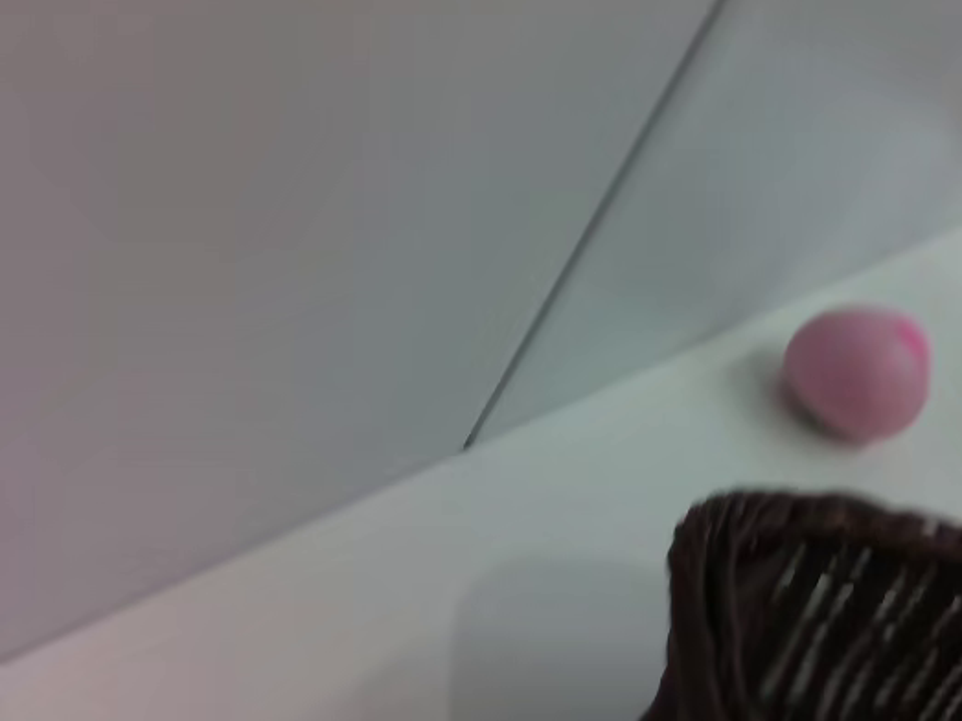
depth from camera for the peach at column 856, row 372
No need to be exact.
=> 0.49 m.
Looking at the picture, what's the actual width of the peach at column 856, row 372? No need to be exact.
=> 0.07 m.
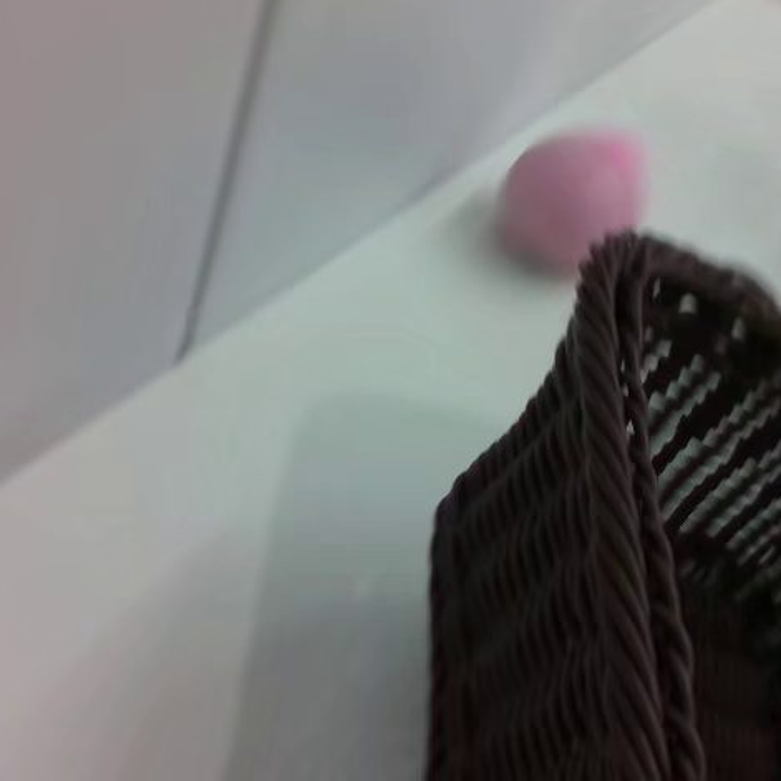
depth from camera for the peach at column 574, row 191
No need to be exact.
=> 0.45 m.
